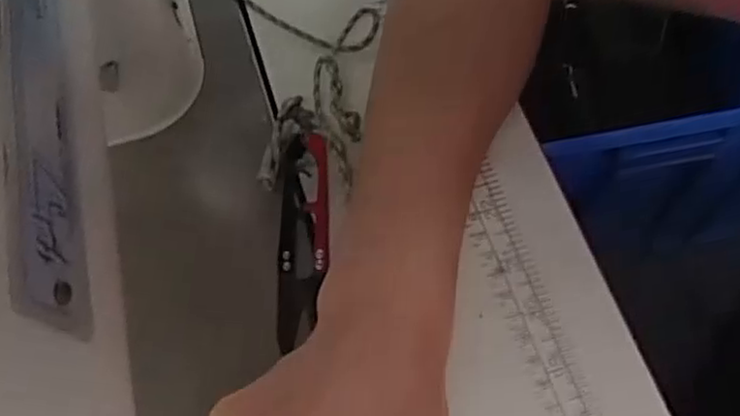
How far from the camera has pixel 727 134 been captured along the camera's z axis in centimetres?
77.2

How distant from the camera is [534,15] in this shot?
34.2 cm

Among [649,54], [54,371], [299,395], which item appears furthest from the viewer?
[649,54]

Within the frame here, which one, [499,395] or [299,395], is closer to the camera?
[299,395]

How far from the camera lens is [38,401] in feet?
0.366

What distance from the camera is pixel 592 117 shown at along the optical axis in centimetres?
73.6

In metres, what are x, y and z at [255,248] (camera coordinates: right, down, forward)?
(-0.074, 0.026, 0.471)

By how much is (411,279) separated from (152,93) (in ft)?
0.513

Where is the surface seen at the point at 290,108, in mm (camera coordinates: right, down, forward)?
(-38, -48, 350)

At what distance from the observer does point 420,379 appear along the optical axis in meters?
0.258

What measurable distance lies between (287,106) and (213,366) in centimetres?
20.9

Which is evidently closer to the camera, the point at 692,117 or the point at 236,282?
the point at 236,282

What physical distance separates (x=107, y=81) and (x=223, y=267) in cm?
17.2

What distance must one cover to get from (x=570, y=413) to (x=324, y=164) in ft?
0.505

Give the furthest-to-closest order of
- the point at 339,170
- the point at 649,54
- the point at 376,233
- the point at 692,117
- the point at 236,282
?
the point at 692,117 → the point at 649,54 → the point at 236,282 → the point at 339,170 → the point at 376,233

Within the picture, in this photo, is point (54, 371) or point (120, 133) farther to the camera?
point (120, 133)

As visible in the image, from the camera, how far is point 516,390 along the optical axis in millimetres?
303

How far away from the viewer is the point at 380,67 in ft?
1.066

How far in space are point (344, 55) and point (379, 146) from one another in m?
0.078

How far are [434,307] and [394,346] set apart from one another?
0.88 inches

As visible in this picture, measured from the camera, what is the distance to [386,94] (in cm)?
32.2

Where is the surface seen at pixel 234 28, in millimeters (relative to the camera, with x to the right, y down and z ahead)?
(-77, -103, 418)

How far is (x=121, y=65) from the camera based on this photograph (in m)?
0.319
